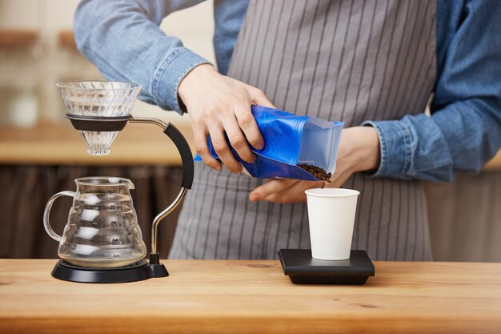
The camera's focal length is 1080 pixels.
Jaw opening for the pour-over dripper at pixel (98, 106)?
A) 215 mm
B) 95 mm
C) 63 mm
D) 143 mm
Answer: B) 95 mm
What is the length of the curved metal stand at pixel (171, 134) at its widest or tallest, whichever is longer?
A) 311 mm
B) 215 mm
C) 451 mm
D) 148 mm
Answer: B) 215 mm
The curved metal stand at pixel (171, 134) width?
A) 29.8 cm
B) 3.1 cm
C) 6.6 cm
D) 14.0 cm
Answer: D) 14.0 cm
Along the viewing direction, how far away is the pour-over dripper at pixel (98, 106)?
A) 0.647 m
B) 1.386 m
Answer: B) 1.386 m
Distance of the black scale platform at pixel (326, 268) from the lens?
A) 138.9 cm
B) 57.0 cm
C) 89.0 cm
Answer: A) 138.9 cm
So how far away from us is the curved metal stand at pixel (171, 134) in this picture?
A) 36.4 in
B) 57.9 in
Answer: B) 57.9 in
